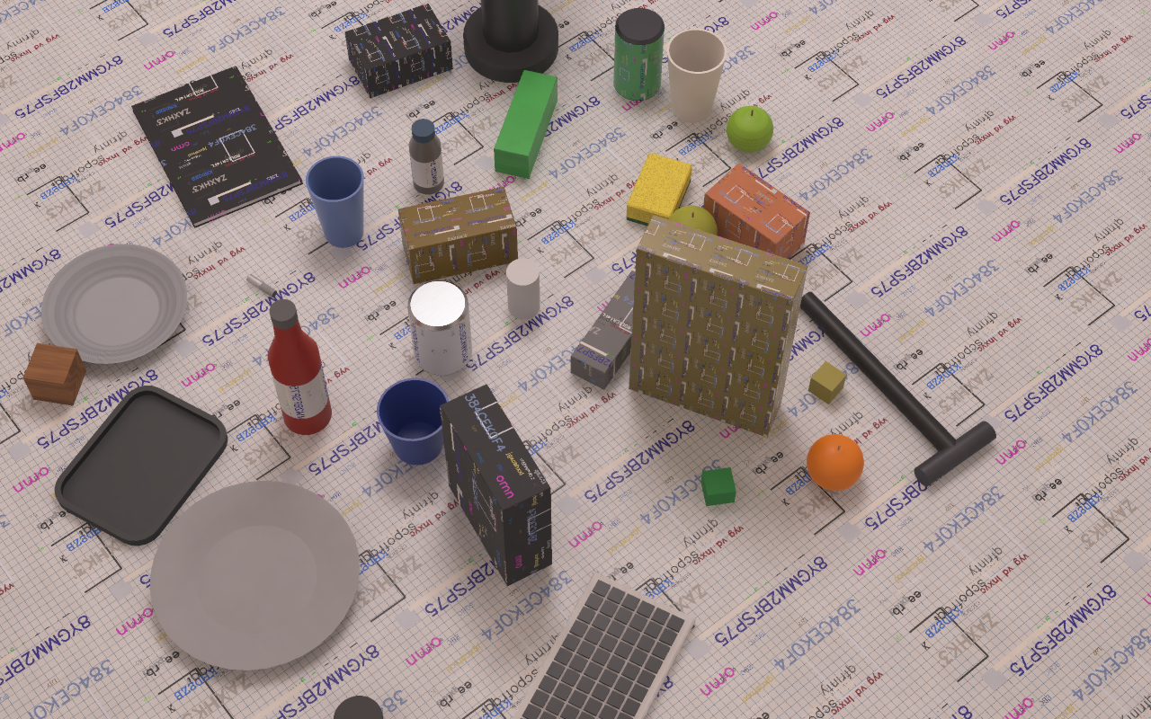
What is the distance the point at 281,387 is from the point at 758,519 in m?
0.587

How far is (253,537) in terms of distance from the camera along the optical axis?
7.017ft

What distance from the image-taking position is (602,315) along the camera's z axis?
2265mm

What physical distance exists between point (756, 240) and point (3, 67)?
108.6 centimetres

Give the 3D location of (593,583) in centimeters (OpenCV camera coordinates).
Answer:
(2.0, 26.0, 209.7)

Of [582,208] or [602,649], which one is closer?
[602,649]

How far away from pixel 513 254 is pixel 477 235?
7.3cm

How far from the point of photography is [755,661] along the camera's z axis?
81.17 inches

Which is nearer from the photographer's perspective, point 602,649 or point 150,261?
point 602,649

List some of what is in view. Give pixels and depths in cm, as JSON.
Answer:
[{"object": "bottle", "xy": [425, 157], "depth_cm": 234.9}]

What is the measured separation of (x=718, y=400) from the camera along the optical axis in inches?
86.31

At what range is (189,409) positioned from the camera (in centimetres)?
222.1

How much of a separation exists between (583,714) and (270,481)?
0.474m

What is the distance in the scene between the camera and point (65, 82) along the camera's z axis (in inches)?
99.13

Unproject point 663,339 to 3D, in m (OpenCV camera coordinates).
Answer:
(0.103, -0.024, 2.130)

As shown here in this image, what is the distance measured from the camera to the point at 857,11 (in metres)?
2.595

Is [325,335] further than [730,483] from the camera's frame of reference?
Yes

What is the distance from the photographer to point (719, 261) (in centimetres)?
199.3
